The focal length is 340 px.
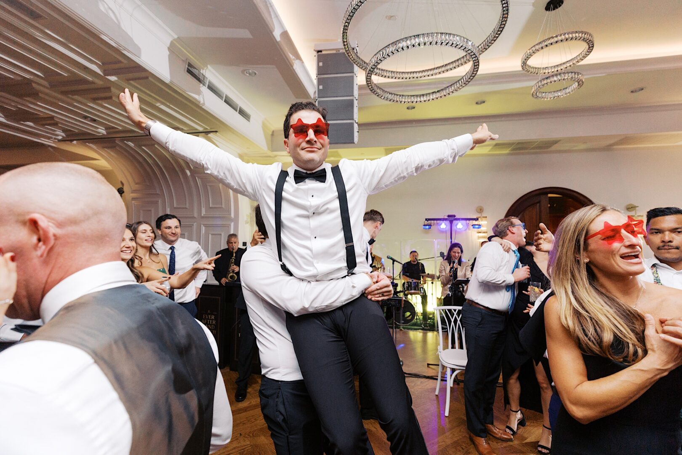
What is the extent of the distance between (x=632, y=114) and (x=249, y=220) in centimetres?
757

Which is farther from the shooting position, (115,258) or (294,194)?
(294,194)

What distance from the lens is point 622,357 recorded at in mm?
1079

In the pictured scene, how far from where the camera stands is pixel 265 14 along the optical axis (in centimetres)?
362

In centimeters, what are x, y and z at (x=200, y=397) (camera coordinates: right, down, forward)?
(-32, 38, 77)

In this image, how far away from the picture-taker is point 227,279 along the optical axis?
4.89 meters

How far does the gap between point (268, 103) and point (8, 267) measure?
5743 millimetres

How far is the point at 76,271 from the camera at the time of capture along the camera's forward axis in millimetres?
664

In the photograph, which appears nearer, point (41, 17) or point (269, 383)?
point (269, 383)

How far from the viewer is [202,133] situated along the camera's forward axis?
217 inches

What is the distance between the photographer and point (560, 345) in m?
1.17

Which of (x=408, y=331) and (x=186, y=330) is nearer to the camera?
(x=186, y=330)

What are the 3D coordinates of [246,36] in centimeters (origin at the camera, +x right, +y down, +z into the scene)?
(-109, -219, 391)

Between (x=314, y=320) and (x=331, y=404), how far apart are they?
31 cm

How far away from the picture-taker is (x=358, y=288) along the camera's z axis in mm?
1380

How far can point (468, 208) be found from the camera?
26.0ft

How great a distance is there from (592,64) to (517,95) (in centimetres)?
105

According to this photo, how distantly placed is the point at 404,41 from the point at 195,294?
3.39 meters

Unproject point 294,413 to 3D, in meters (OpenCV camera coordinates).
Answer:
(-0.19, 0.76, 1.39)

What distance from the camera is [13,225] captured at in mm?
617

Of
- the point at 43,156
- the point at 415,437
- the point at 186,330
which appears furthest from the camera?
the point at 43,156

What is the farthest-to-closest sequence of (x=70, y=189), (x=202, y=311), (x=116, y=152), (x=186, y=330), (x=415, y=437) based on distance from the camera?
(x=116, y=152)
(x=202, y=311)
(x=415, y=437)
(x=186, y=330)
(x=70, y=189)

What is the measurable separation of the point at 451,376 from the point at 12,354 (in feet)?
11.3
